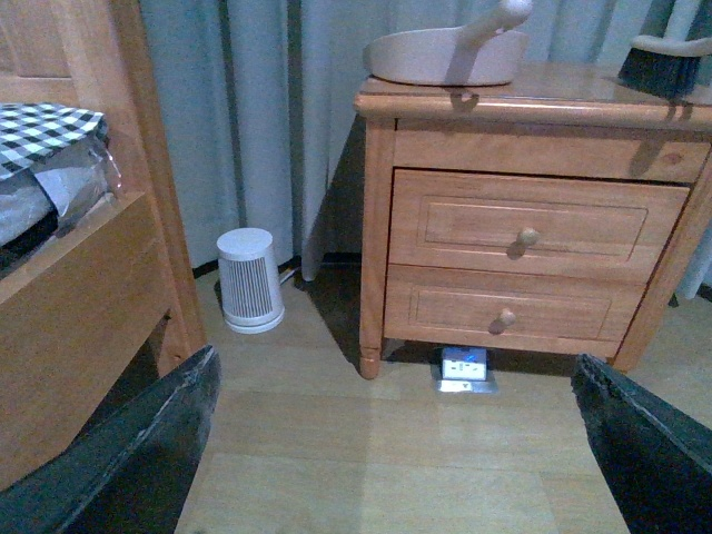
**Question:** How much distance lies between the bed seen at (78, 300) and point (297, 258), point to point?
**Answer:** 0.713 m

**Question:** Which of point (701, 139) and point (354, 41) is the camera farther from?
**Answer:** Point (354, 41)

**Question:** From this vantage point, how far off is point (364, 419)?
**Answer:** 0.735 m

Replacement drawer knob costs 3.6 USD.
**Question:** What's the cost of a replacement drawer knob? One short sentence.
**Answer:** A replacement drawer knob costs 3.6 USD.

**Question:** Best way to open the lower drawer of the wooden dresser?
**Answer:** Pull its round knob straight out.

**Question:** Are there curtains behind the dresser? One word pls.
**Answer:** Yes

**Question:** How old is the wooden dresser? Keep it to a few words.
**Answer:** Can't tell from a photo.

**Question:** How do point (297, 258) and the bed seen at (78, 300) compare, which is closer to the camera?
**Answer:** The bed seen at (78, 300)

